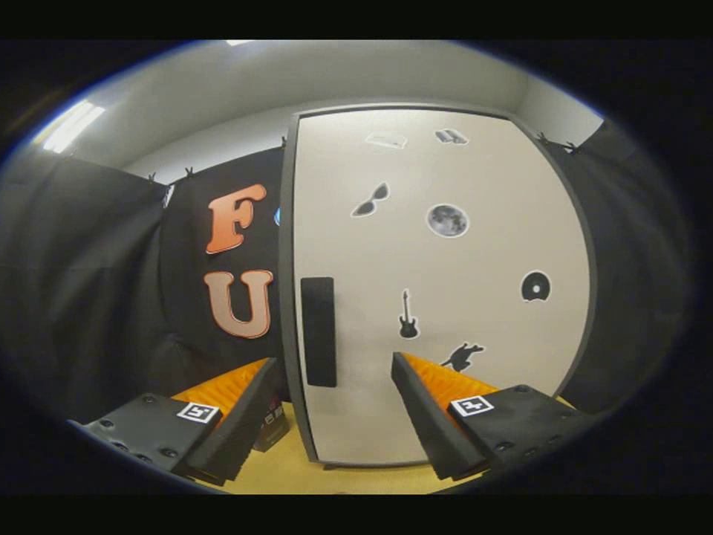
- What's the z-distance of the surface at [314, 157] from the camera?
1) 0.281 m
2) 0.589 m
- 1
- how far between the surface at [437, 215] and the surface at [411, 262]
1) 0.067 m
2) 0.038 m
3) 0.022 m
4) 0.118 m
- 1
- Is the surface at [373, 354] nearer to the point the photo was taken from than the surface at [173, 253]?
1) Yes
2) No
- 1
- Please estimate how far the surface at [314, 157] lies from the surface at [173, 253].
1) 1.411 m
2) 2.456 m
3) 0.811 m
4) 4.274 m
- 3
- How far is the surface at [492, 426] from me, looking through this camera?
1) 0.237 m
2) 0.496 m
3) 0.114 m
4) 0.055 m
- 4
- the depth at the surface at [437, 215]?
1) 0.599 m
2) 0.165 m
3) 0.253 m
4) 0.390 m
- 3
- What's the distance to the surface at [411, 262] from the camera position?
1) 0.562 m
2) 0.252 m
3) 0.377 m
- 2
- I'd like to know the distance between the surface at [365, 160] and the surface at [373, 354].
1) 0.478 m
2) 0.259 m
- 2
